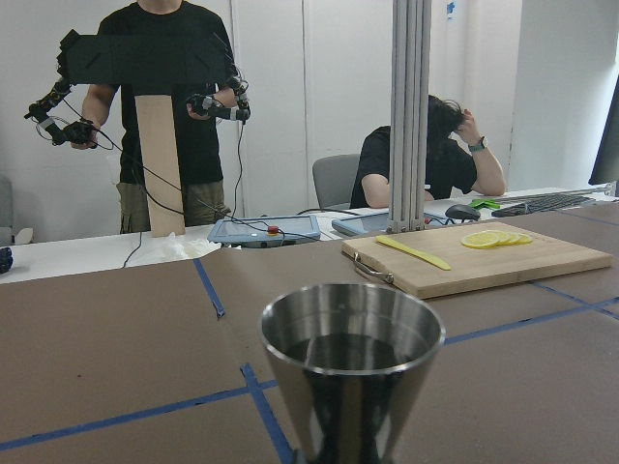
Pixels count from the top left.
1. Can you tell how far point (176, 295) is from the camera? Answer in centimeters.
About 59.9 centimeters
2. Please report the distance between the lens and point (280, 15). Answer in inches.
About 100.6 inches
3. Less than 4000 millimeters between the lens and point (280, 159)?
Yes
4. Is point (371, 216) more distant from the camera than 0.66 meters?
Yes
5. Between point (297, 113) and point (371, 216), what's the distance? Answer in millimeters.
About 1558 millimeters
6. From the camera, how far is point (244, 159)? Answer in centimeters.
About 267.5 centimeters
